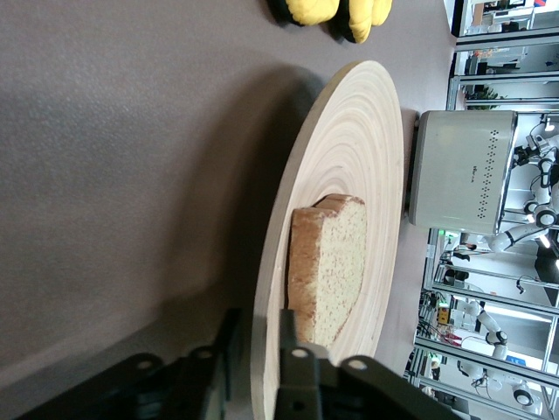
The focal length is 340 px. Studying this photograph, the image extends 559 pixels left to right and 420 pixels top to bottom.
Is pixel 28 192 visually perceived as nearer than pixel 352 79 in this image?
Yes

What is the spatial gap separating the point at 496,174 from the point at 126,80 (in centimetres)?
68.9

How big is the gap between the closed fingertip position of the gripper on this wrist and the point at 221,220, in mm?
65

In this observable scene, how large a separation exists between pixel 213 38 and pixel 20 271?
124 mm

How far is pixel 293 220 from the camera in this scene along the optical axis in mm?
199

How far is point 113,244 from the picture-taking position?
12.7cm

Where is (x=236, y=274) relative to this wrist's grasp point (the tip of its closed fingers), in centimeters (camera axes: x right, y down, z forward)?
(-1.7, -2.6, 3.7)

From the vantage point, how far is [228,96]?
0.568ft

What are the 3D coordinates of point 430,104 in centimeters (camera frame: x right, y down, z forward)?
(38.7, -28.5, 88.1)

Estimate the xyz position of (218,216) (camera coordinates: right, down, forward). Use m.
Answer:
(-0.034, 0.001, 0.179)

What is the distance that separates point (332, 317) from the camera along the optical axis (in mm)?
249

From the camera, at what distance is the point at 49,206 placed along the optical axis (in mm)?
105

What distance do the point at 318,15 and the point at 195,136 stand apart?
0.11m

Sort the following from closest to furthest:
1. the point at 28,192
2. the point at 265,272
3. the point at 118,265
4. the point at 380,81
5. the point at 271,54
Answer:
1. the point at 28,192
2. the point at 118,265
3. the point at 265,272
4. the point at 271,54
5. the point at 380,81

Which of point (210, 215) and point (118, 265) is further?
point (210, 215)

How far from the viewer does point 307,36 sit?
0.786 feet

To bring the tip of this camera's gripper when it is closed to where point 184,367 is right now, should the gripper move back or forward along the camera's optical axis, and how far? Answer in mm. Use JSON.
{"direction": "back", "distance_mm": 53}

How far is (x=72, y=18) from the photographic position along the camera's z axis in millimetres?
104

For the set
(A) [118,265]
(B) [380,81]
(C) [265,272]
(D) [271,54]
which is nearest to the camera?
(A) [118,265]

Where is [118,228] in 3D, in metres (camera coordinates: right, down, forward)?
(-0.062, 0.006, 0.127)

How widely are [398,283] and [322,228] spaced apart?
0.66 metres

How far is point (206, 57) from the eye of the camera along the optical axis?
0.513 feet

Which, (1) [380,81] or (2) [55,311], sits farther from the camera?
(1) [380,81]

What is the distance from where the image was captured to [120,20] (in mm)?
118

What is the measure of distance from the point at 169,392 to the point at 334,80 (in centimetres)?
17.3

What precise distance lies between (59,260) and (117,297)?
2.9 cm

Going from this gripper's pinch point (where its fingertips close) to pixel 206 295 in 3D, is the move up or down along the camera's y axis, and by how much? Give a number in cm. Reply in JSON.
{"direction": "up", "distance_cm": 1.9}
